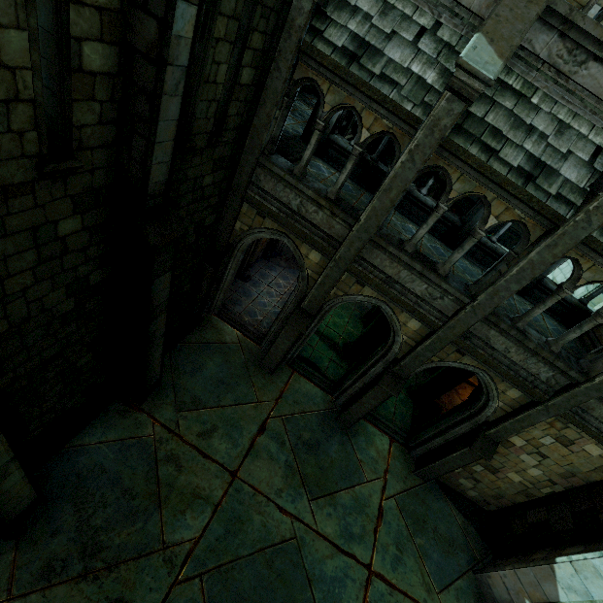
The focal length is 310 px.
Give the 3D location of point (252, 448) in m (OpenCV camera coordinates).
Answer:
(-1.37, 4.14, 8.74)

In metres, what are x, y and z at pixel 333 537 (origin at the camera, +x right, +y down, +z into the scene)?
(0.84, 6.21, 8.11)

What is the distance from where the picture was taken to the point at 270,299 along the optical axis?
1344 cm

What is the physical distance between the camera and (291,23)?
5.72m

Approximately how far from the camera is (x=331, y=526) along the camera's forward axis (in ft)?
27.1

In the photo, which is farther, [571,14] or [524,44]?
[524,44]

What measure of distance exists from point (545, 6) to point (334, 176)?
7.05 m

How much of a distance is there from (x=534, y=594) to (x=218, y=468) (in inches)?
342

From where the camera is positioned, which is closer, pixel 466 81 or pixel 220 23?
pixel 220 23

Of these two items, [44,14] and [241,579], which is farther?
[241,579]

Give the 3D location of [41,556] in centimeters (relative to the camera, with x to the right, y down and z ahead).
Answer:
(-480, 471, 573)

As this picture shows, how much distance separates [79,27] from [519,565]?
1352 cm

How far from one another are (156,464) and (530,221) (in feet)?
32.3

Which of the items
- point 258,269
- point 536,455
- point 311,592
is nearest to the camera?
point 311,592

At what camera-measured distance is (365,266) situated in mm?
7780

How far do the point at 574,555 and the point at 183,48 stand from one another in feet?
40.8

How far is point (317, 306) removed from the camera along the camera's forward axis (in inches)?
345

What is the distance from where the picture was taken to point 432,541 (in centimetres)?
923

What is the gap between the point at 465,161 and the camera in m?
5.92

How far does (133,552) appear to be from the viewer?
6.29m

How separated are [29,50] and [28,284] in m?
2.78

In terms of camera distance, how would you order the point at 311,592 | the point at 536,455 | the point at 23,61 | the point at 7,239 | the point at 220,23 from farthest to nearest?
the point at 536,455
the point at 311,592
the point at 220,23
the point at 7,239
the point at 23,61

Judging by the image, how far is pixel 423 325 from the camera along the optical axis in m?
8.15
